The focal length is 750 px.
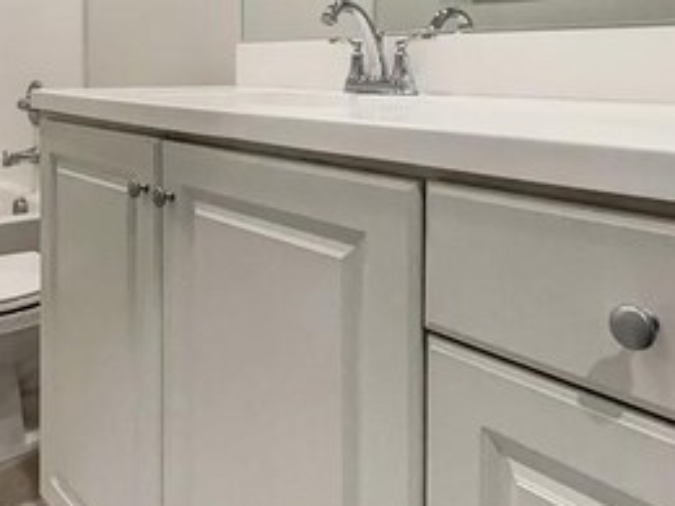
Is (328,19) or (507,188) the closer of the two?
(507,188)

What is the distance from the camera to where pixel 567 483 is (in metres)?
0.61

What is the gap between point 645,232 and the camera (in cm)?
54

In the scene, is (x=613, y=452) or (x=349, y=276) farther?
(x=349, y=276)

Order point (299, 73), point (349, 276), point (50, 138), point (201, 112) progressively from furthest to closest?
point (299, 73) > point (50, 138) > point (201, 112) > point (349, 276)

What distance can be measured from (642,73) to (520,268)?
630 mm

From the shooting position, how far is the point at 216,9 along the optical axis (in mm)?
1830

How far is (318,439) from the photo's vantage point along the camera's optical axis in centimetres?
79

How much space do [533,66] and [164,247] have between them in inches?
25.8

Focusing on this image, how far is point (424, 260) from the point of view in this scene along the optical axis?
0.68m

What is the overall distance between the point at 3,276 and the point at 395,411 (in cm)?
136

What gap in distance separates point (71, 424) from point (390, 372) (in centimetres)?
80

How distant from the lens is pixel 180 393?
99 cm

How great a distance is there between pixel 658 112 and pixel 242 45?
1039mm

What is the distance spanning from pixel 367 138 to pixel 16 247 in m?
1.93

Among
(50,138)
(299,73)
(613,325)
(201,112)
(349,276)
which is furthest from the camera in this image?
(299,73)

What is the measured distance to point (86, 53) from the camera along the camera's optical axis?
2.21 metres

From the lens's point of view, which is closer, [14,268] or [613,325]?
[613,325]

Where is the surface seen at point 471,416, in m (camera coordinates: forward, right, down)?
(0.66, 0.10, 0.13)

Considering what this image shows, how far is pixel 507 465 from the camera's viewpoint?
2.12ft

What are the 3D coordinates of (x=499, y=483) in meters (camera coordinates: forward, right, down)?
(0.65, 0.12, 0.18)

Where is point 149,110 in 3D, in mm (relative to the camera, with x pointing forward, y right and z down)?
(1000, -265, -200)

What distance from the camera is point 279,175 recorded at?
0.81m
